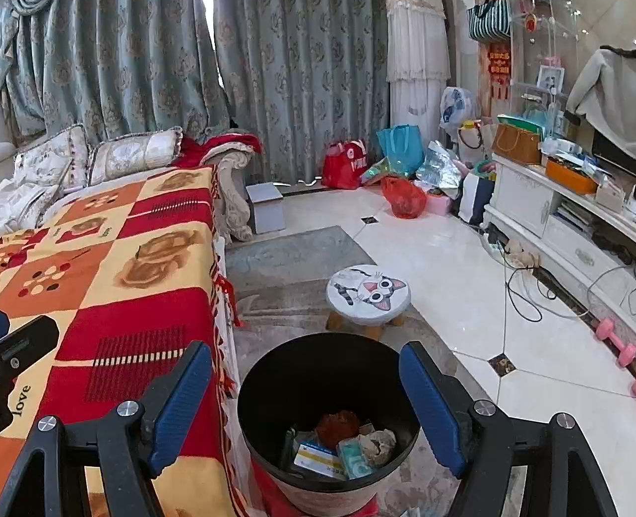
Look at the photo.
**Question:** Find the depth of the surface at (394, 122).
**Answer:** Roughly 2.19 m.

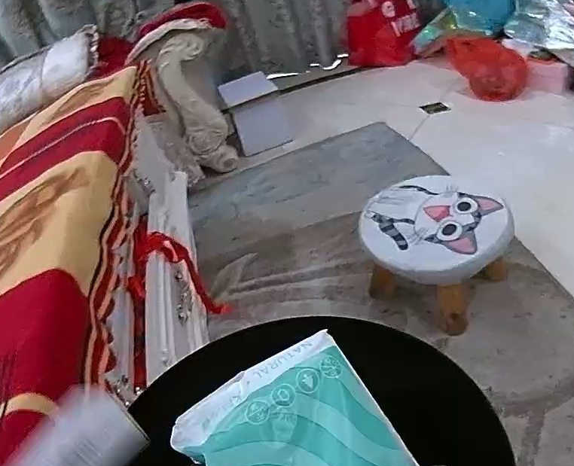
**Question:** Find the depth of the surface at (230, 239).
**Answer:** Roughly 1.16 m.

